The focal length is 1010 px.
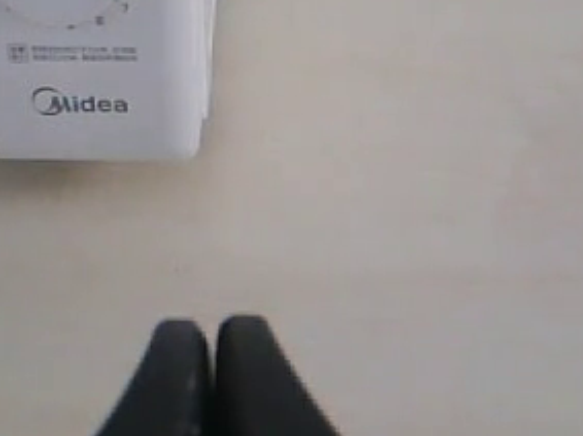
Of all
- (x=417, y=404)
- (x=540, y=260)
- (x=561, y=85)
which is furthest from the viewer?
(x=561, y=85)

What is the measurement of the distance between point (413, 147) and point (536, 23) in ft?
0.394

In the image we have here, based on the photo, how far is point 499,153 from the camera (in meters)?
0.422

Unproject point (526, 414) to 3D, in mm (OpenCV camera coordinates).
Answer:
(72, 60, 327)

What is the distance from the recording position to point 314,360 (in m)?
0.340

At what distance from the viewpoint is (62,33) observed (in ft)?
1.124

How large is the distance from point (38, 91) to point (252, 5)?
0.176 metres

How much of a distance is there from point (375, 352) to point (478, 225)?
0.076m

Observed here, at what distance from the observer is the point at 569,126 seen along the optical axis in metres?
0.437

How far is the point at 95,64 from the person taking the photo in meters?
0.352

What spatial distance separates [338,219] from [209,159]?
0.063 metres

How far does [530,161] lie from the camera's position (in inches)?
16.51

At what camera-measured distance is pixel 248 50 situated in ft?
1.568

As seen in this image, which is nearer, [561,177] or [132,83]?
[132,83]

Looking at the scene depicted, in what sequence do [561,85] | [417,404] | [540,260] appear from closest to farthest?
[417,404] < [540,260] < [561,85]

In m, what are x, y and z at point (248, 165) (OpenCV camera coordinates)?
(-0.018, -0.021, 0.413)

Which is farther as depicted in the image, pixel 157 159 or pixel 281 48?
pixel 281 48

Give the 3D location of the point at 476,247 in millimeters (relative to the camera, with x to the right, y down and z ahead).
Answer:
(68, 10, 381)

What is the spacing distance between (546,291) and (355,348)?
73 mm

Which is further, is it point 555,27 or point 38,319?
point 555,27

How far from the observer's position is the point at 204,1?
394 mm

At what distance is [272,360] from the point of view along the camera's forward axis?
0.340ft
